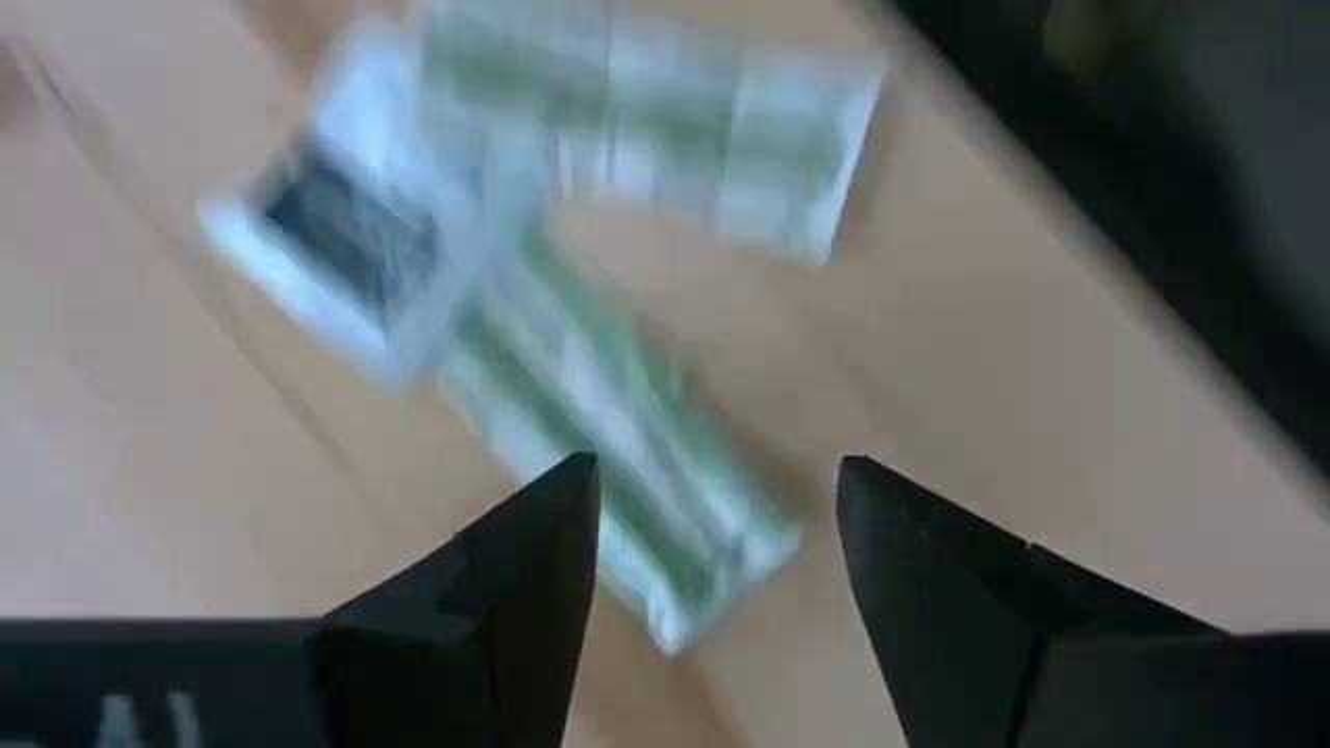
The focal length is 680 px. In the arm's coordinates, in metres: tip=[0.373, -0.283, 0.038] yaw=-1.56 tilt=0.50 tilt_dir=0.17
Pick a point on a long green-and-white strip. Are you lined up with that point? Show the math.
Long green-and-white strip: at (626, 489)
Where the gripper would land: (731, 494)
Offset right in the image ≈ -0.021 m
Offset up in the image ≈ 0.001 m
Image right, in the arm's axes = (cos(yaw), sin(yaw)) = (cos(-1.56), sin(-1.56)) = (0.011, -1.000)
Image up, in the arm's axes = (-sin(yaw), cos(yaw)) = (1.000, 0.011)
Move = offset right × image right + offset up × image up = -0.021 × (0.011, -1.000) + 0.001 × (1.000, 0.011) = (0.001, 0.021) m
New position = tip + move = (0.373, -0.283) + (0.001, 0.021) = (0.374, -0.262) m
Distance to move = √(0.001² + 0.021²) = 0.021 m
Lined up (within 0.02 m)? 0.021 ≥ 0.02, so no
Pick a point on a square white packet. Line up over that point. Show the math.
Square white packet: at (343, 208)
Where the gripper would land: (731, 494)
Offset right in the image ≈ -0.079 m
Offset up in the image ≈ 0.060 m
Image right, in the arm's axes = (cos(yaw), sin(yaw)) = (cos(-1.56), sin(-1.56)) = (0.011, -1.000)
Image up, in the arm's axes = (-sin(yaw), cos(yaw)) = (1.000, 0.011)
Move = offset right × image right + offset up × image up = -0.079 × (0.011, -1.000) + 0.060 × (1.000, 0.011) = (0.059, 0.080) m
New position = tip + move = (0.373, -0.283) + (0.059, 0.080) = (0.432, -0.203) m
Distance to move = √(0.059² + 0.080²) = 0.099 m
Lined up to begin with (within 0.02 m)? 0.099 ≥ 0.02, so no
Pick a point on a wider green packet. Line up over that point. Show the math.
Wider green packet: at (655, 104)
Where the gripper would land: (731, 494)
Offset right in the image ≈ -0.013 m
Offset up in the image ≈ 0.079 m
Image right, in the arm's axes = (cos(yaw), sin(yaw)) = (cos(-1.56), sin(-1.56)) = (0.011, -1.000)
Image up, in the arm's axes = (-sin(yaw), cos(yaw)) = (1.000, 0.011)
Move = offset right × image right + offset up × image up = -0.013 × (0.011, -1.000) + 0.079 × (1.000, 0.011) = (0.079, 0.014) m
New position = tip + move = (0.373, -0.283) + (0.079, 0.014) = (0.452, -0.269) m
Distance to move = √(0.079² + 0.014²) = 0.080 m
Lined up to begin with (within 0.02 m)? 0.080 ≥ 0.02, so no
